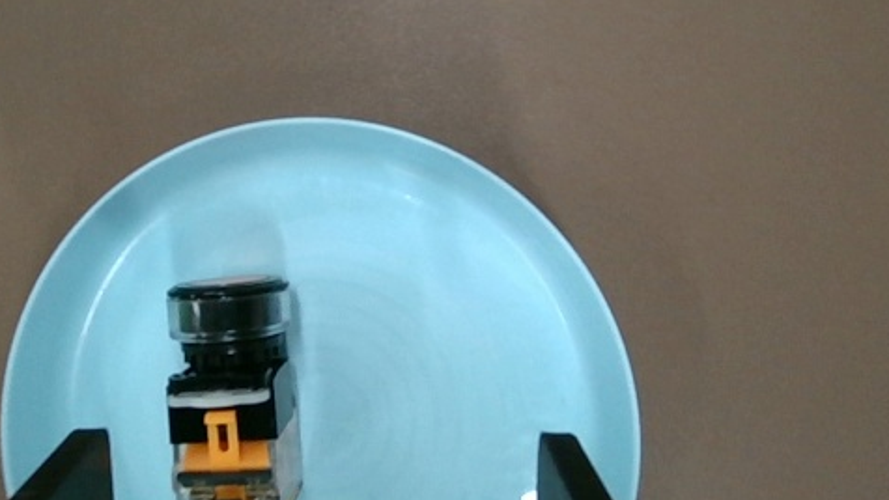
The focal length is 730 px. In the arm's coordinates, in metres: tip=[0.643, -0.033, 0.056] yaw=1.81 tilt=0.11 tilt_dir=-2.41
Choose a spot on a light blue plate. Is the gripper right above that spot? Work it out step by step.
Light blue plate: pixel (452, 338)
Spot straight below the gripper: (347, 402)
Gap right in the picture ≈ 0.033 m
Gap up in the picture ≈ 0.020 m
Picture right, in the arm's axes = (cos(yaw), sin(yaw)) = (cos(1.81), sin(1.81)) = (-0.237, 0.972)
Picture up, in the arm's axes = (-sin(yaw), cos(yaw)) = (-0.972, -0.237)
Move = gap right × picture right + gap up × picture up = 0.033 × (-0.237, 0.972) + 0.020 × (-0.972, -0.237) = (-0.027, 0.027) m
Target = tip + move = (0.643, -0.033) + (-0.027, 0.027) = (0.616, -0.006) m
Length of the move = √((-0.027)² + 0.027²) = 0.038 m
Lined up (within 0.02 m)? 0.038 ≥ 0.02, so no
